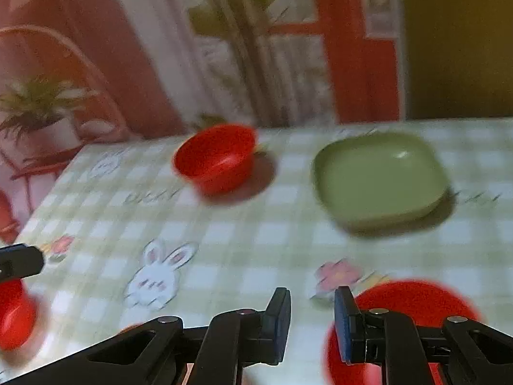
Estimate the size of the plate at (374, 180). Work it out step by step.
Actual size ≈ 15.2 cm
Edge pixels: (316, 192), (441, 166)
Size in the image = sqrt((441 - 316)^2 + (192 - 166)^2) = 128 px
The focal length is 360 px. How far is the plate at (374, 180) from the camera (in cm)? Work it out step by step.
Depth = focal length * actual size / size in the image = 360 * 15.2 / 128 = 42.8 cm
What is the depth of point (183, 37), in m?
0.499
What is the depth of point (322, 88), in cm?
55.1
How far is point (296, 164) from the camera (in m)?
0.499
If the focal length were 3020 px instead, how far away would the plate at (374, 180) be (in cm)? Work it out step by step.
Depth = focal length * actual size / size in the image = 3020 * 15.2 / 128 = 358.6 cm
